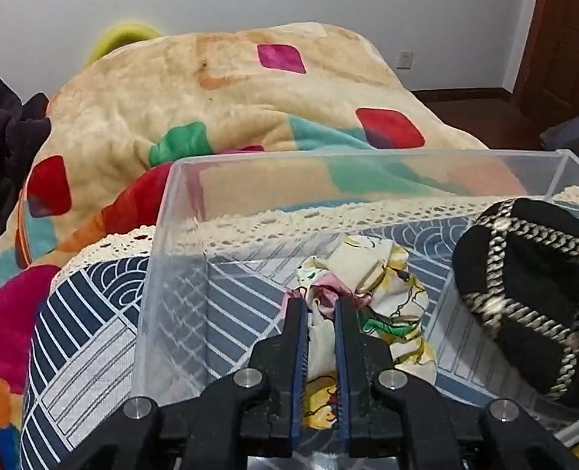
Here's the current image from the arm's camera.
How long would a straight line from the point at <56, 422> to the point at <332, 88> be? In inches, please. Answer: About 22.3 inches
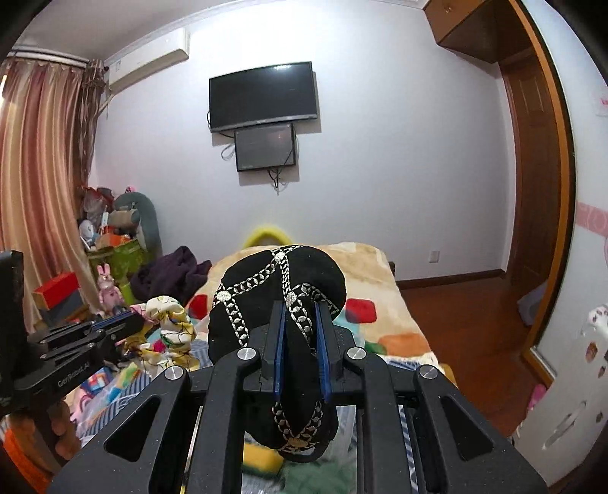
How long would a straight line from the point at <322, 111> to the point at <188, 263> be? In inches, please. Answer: About 48.7 inches
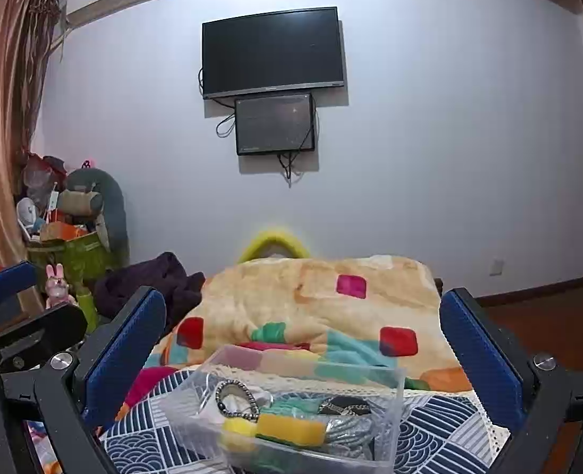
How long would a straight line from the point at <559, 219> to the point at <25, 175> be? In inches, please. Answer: About 132.6 inches
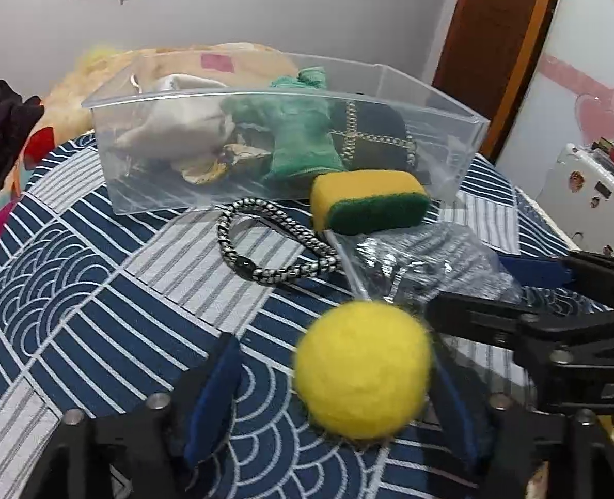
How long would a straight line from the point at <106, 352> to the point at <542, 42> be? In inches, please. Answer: About 59.0 inches
